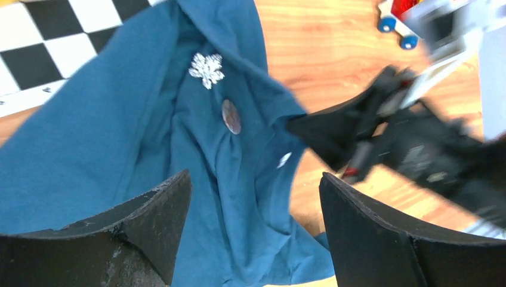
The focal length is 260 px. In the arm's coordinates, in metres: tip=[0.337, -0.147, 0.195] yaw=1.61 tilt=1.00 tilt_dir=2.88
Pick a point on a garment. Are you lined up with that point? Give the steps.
Garment: pixel (129, 127)
Where the gripper would land if it went straight down: (197, 165)
Gap right in the picture ≈ -0.071 m
Gap up in the picture ≈ 0.040 m
Picture right, in the arm's axes = (cos(yaw), sin(yaw)) = (cos(1.61), sin(1.61)) = (-0.039, 0.999)
Picture up, in the arm's axes = (-sin(yaw), cos(yaw)) = (-0.999, -0.039)
Move = gap right · picture right + gap up · picture up = -0.071 · (-0.039, 0.999) + 0.040 · (-0.999, -0.039) = (-0.037, -0.072) m
Target = tip + move = (0.337, -0.147) + (-0.037, -0.072) = (0.300, -0.219) m
Length of the move = √((-0.037)² + (-0.072)²) = 0.081 m
Lined up (within 0.02 m)? 0.081 ≥ 0.02, so no
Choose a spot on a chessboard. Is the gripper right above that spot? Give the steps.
Chessboard: pixel (56, 32)
Where the gripper would land if it went straight down: (197, 165)
Gap right in the picture ≈ -0.138 m
Gap up in the picture ≈ 0.131 m
Picture right, in the arm's axes = (cos(yaw), sin(yaw)) = (cos(1.61), sin(1.61)) = (-0.039, 0.999)
Picture up, in the arm's axes = (-sin(yaw), cos(yaw)) = (-0.999, -0.039)
Move = gap right · picture right + gap up · picture up = -0.138 · (-0.039, 0.999) + 0.131 · (-0.999, -0.039) = (-0.125, -0.143) m
Target = tip + move = (0.337, -0.147) + (-0.125, -0.143) = (0.212, -0.290) m
Length of the move = √((-0.125)² + (-0.143)²) = 0.190 m
Lined up (within 0.02 m)? 0.190 ≥ 0.02, so no
